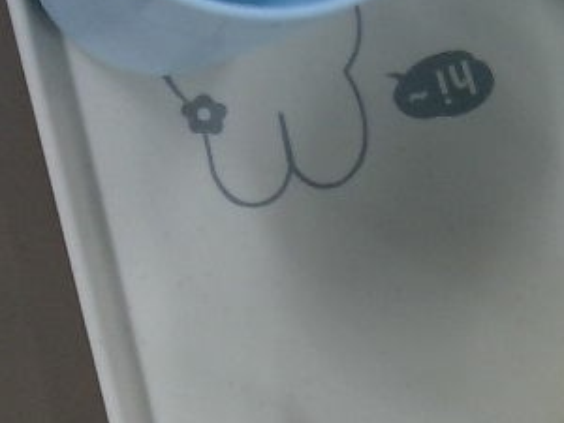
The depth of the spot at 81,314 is 0.200 m.
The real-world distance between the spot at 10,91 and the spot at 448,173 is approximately 0.112 m.
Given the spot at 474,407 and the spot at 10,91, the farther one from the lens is the spot at 474,407.
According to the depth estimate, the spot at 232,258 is 0.213 m from the camera.
